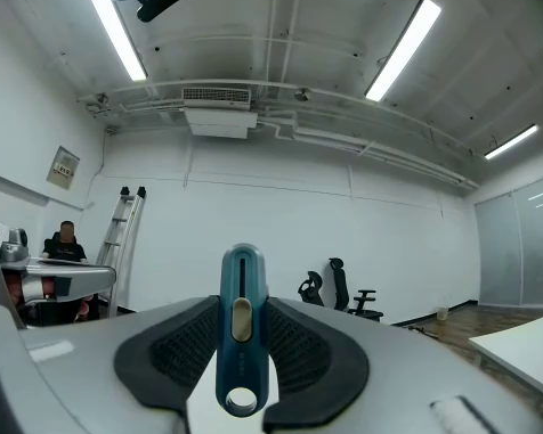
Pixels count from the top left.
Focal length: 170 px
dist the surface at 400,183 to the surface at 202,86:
13.37 metres
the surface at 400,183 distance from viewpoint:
10.82 metres
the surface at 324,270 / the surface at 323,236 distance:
1.72 metres
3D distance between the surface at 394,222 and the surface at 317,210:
5.12 metres
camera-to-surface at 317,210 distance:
9.33 metres
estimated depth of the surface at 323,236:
8.99 metres
